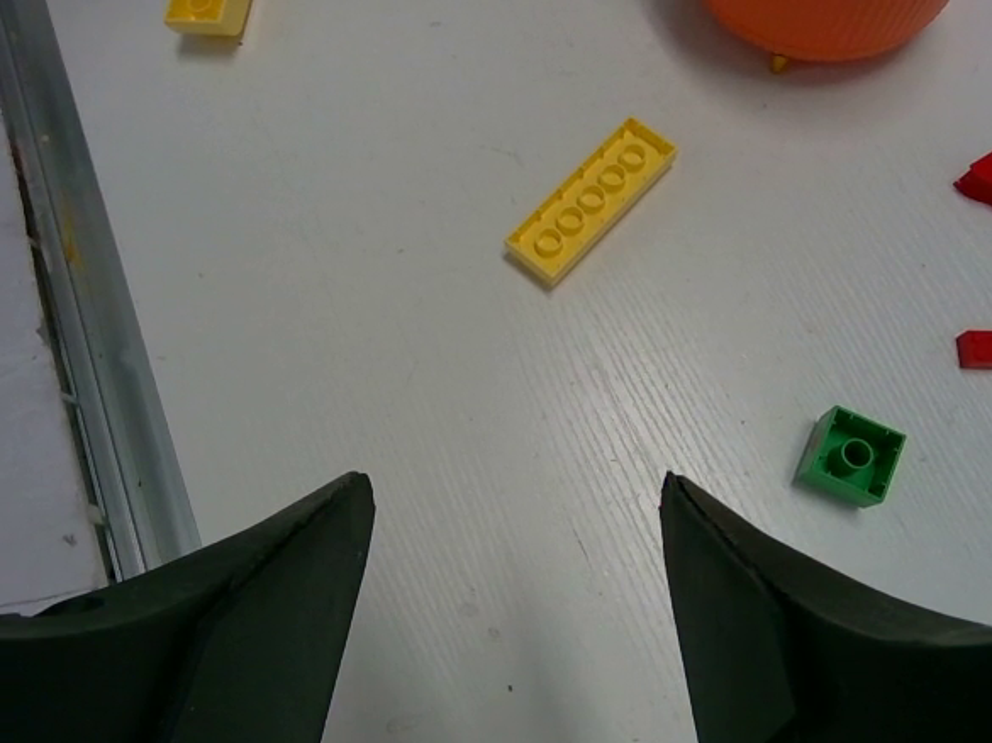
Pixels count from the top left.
> In Hebrew reading order, which of the green brick @ (x=850, y=458) or the yellow brick @ (x=560, y=233) would be read last?
the yellow brick
> If the robot must leave behind whichever item appears nearer the top of the photo, which of the yellow brick @ (x=560, y=233) or the green brick @ (x=850, y=458) does it take?
the green brick
> Is the x-value of the yellow brick @ (x=560, y=233) larger than that of the green brick @ (x=850, y=458) in the image?
no
> Scanning the photo from top to bottom, do you reach the green brick @ (x=850, y=458) before the yellow brick @ (x=560, y=233)?
no
